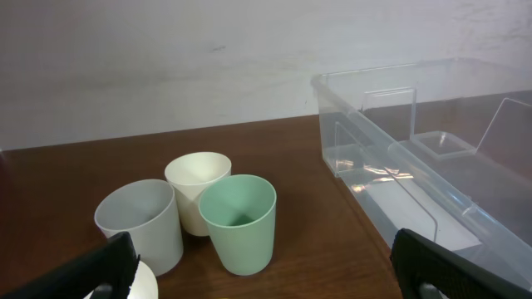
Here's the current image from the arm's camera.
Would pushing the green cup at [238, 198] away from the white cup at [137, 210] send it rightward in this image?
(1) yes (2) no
(1) yes
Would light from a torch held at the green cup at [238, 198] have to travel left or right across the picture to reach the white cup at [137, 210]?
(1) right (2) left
(2) left
